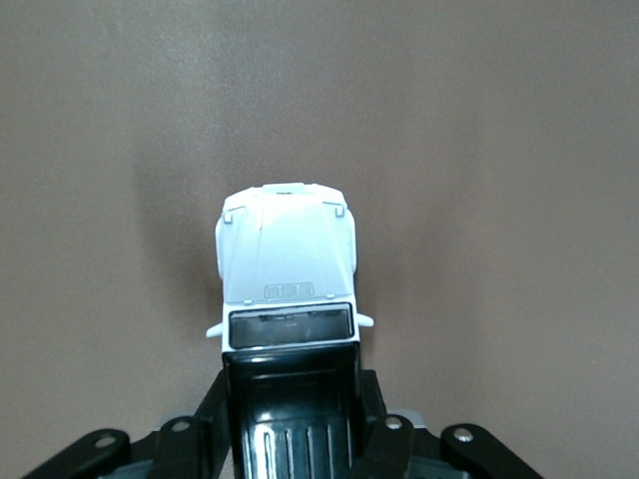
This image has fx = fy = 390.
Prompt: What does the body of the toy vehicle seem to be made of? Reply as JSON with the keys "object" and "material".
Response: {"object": "toy vehicle body", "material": "plastic or painted metal"}

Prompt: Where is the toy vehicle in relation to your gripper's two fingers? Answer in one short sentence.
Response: The toy vehicle is between the two gripper fingers.

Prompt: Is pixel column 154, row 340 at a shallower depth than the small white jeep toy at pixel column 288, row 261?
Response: No.

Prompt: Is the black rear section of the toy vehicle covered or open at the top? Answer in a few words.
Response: It looks open.

